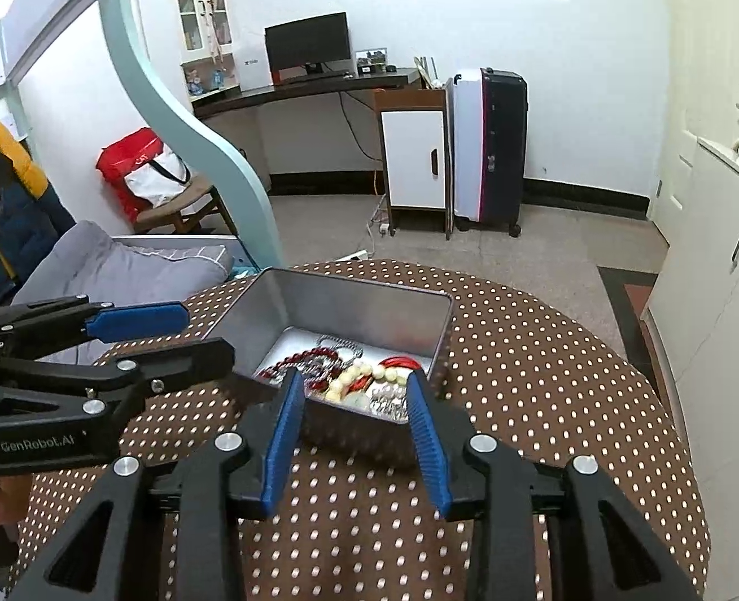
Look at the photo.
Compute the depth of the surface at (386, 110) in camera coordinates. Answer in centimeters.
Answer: Approximately 128.9 centimeters.
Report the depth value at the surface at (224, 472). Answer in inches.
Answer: Around 2.6 inches.
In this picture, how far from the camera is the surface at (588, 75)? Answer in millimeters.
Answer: It's 1348 millimeters away.
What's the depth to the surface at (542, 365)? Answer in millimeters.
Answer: That's 237 millimeters.
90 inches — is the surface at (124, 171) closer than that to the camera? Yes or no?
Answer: Yes.
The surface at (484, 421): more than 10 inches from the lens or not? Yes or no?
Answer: No.
